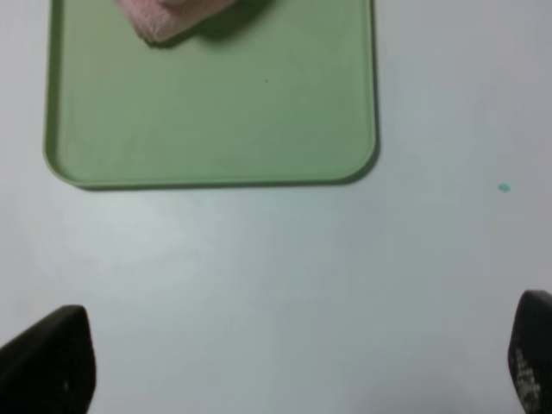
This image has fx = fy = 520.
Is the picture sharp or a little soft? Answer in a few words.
A little soft
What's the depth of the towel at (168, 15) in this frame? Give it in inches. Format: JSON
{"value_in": 16.3}
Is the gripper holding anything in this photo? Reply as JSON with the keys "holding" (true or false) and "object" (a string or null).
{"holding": false, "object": null}
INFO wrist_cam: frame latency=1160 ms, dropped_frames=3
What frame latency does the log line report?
1160 ms
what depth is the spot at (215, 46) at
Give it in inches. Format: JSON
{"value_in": 17.3}
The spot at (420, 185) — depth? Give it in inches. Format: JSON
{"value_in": 16.2}
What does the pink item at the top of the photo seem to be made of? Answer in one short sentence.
It seems to be made of soft fabric.
